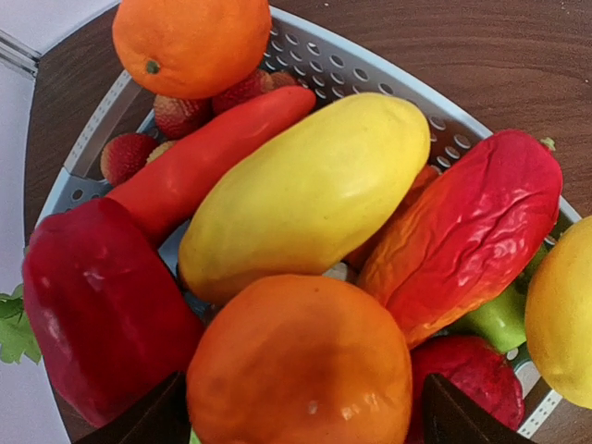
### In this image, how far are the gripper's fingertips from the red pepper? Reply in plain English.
The red pepper is located 7.4 cm from the end effector's fingertips.

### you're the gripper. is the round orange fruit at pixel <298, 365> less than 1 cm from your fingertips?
no

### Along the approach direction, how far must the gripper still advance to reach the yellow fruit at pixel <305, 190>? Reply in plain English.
Ignoring sideways offset, the yellow fruit at pixel <305, 190> is ahead of the fingertips along the gripper's axis by 3.0 cm.

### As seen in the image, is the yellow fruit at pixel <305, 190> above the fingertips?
Yes.

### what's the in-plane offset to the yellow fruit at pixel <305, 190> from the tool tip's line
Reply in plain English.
The in-plane displacement between the gripper axis and the yellow fruit at pixel <305, 190> amounts to 0.1 cm left and 5.9 cm up.

